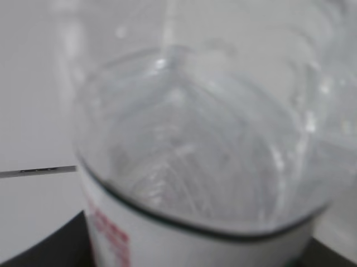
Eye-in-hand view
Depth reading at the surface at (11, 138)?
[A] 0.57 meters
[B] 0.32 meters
B

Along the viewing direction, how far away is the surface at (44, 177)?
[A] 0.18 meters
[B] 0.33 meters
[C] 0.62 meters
B

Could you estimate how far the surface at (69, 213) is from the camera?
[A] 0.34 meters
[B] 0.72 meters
A

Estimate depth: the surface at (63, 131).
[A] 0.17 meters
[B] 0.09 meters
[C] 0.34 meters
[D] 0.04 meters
C

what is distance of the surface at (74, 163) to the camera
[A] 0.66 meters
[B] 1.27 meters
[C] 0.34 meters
C

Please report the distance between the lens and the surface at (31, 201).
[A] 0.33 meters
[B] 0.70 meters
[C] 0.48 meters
A

